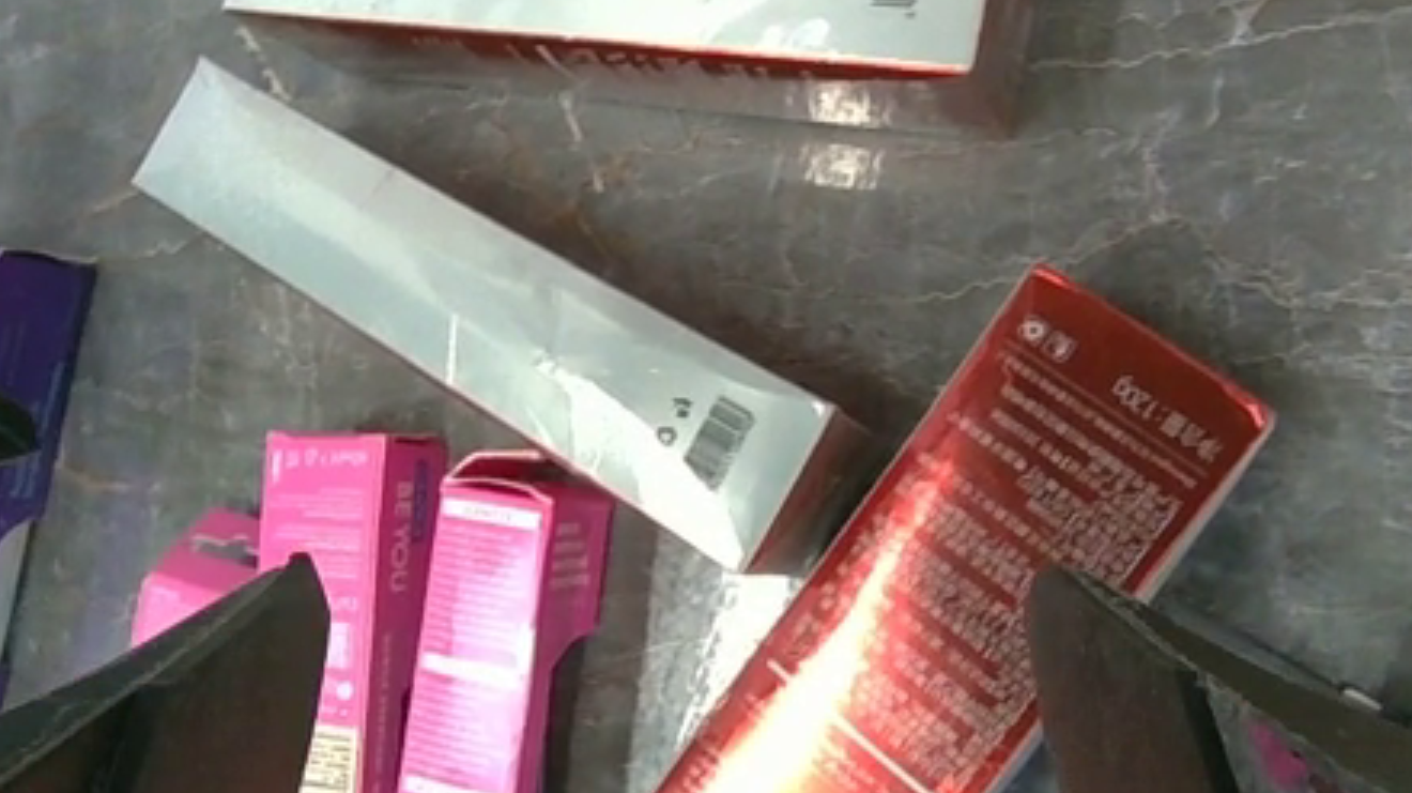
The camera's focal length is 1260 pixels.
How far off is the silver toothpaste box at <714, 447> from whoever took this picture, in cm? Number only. 25.8
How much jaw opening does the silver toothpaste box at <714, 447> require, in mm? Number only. 37
